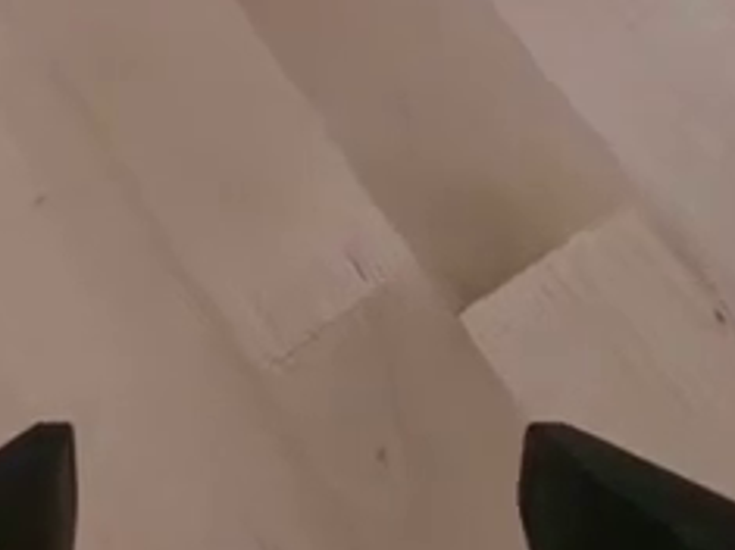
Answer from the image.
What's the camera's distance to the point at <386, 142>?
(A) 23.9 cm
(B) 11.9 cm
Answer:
A
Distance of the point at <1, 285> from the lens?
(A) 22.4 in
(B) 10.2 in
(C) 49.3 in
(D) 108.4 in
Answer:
B
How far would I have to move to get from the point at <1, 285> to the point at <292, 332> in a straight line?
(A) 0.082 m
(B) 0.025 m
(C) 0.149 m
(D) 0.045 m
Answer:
A
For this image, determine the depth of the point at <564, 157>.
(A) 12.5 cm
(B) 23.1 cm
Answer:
B
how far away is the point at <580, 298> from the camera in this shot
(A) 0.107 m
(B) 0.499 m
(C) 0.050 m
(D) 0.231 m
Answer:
D
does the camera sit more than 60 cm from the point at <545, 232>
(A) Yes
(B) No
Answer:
B
